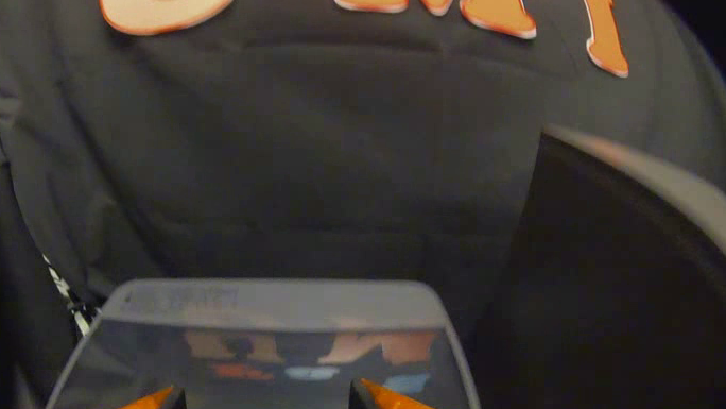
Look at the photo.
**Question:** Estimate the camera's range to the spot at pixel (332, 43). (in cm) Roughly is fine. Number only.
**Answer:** 51

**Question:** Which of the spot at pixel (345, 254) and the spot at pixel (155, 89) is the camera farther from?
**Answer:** spot at pixel (345, 254)

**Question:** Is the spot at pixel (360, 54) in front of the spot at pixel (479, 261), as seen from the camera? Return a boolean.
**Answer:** True

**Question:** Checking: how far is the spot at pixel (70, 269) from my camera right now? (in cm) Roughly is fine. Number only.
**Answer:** 56

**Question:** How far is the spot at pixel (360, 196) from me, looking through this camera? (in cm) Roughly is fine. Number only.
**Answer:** 64

